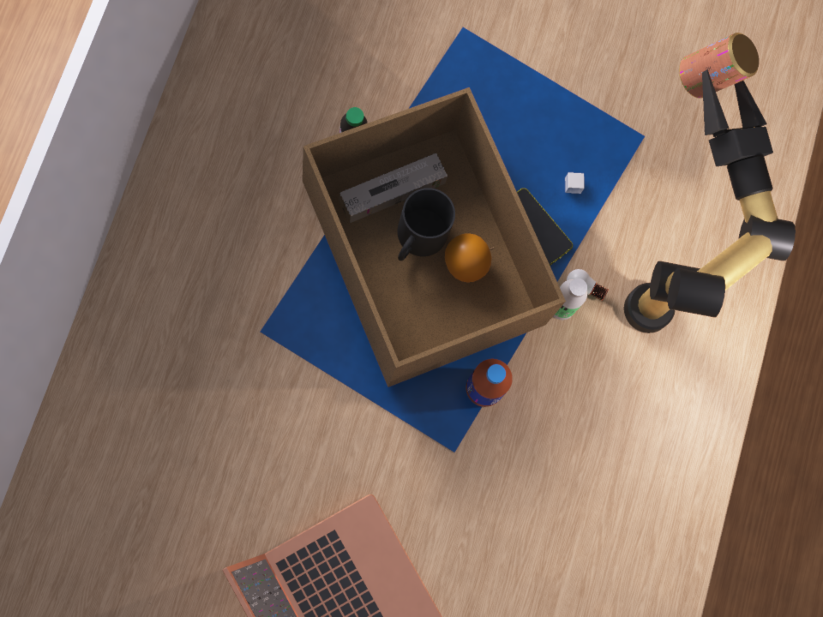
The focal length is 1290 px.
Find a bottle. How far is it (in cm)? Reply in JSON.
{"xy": [572, 297], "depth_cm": 215.5}
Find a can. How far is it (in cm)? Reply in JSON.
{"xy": [720, 64], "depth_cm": 204.1}
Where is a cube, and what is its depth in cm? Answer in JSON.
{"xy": [574, 182], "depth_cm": 229.6}
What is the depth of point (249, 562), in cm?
202.5
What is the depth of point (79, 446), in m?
2.13
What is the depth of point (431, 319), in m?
2.24
